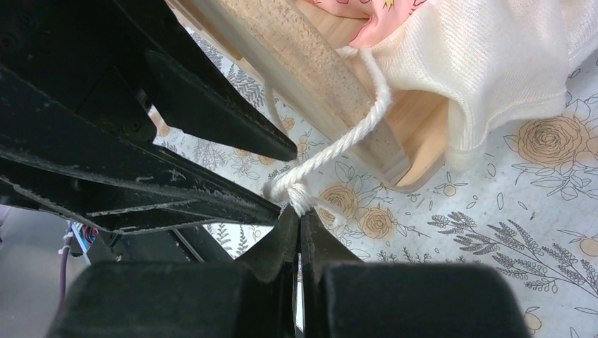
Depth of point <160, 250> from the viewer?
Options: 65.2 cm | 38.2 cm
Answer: 38.2 cm
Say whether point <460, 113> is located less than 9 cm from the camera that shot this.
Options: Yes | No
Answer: No
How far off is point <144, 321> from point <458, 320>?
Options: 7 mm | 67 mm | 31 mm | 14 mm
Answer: 31 mm
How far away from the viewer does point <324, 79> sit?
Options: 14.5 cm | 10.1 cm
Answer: 10.1 cm
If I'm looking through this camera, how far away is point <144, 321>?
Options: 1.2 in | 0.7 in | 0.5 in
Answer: 1.2 in
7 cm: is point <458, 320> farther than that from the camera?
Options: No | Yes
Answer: No
